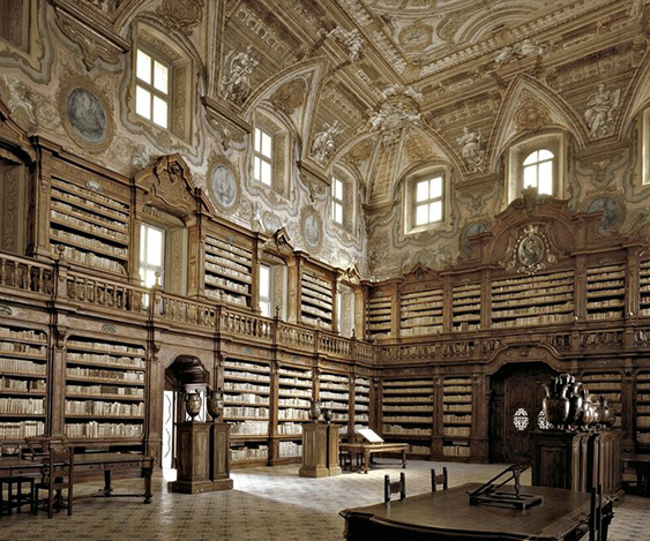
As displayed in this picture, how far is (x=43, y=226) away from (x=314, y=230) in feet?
29.9

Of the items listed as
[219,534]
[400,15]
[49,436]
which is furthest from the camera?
[400,15]

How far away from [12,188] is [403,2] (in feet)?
33.0

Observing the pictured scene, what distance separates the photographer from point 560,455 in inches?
280

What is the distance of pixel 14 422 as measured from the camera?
9.63 m

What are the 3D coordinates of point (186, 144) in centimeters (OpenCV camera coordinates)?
(-308, -280, 1445)

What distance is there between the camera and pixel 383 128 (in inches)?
807

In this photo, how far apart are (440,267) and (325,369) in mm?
5171

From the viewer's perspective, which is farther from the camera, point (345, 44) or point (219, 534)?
point (345, 44)

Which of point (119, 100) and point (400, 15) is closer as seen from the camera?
point (119, 100)

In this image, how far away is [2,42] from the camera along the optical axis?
34.9 feet

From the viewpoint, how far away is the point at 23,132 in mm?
10703

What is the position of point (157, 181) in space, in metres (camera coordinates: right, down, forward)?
(-3.42, -1.82, 13.32)

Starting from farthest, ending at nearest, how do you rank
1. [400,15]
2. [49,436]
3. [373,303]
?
[373,303], [400,15], [49,436]

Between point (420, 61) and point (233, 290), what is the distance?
27.5 ft

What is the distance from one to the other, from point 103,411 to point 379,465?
23.1 ft

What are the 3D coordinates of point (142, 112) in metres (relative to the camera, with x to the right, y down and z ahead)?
(-3.87, -3.36, 13.79)

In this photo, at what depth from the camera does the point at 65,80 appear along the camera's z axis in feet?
38.3

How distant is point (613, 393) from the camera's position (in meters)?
15.7

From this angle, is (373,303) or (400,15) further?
(373,303)

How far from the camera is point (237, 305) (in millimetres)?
15454

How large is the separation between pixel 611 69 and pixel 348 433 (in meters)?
12.0

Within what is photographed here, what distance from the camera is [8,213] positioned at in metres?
10.9
